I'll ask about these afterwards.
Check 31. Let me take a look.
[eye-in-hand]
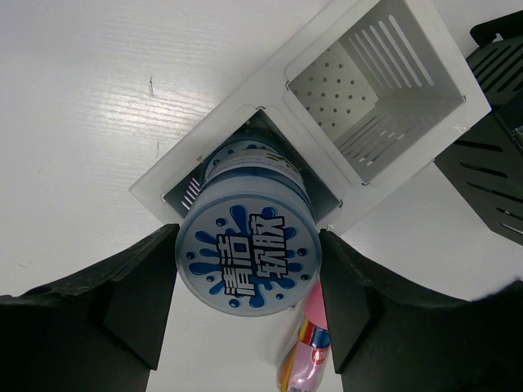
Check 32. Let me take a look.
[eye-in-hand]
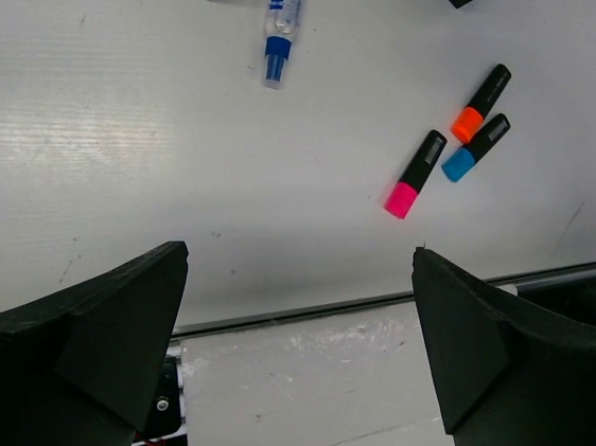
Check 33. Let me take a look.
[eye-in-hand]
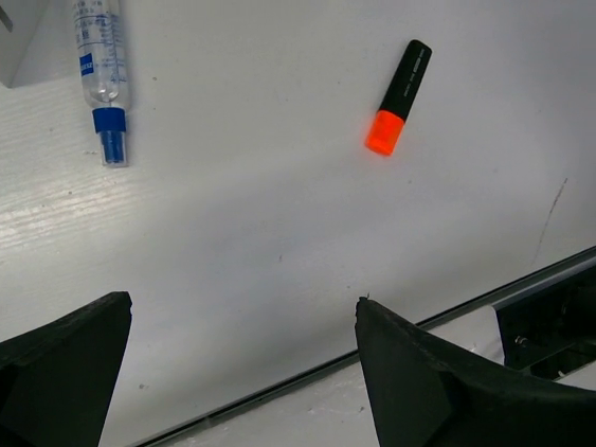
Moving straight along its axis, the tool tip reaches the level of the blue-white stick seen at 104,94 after 193 mm.
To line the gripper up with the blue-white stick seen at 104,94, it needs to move 104 mm to the left.
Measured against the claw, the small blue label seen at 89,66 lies left.
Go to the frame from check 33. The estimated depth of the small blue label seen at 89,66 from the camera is 288 mm.
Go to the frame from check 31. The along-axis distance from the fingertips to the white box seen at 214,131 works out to 55 mm.
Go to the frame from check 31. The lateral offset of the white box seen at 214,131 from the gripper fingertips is 20 mm to the left.
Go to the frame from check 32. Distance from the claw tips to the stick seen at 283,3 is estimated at 297 mm.
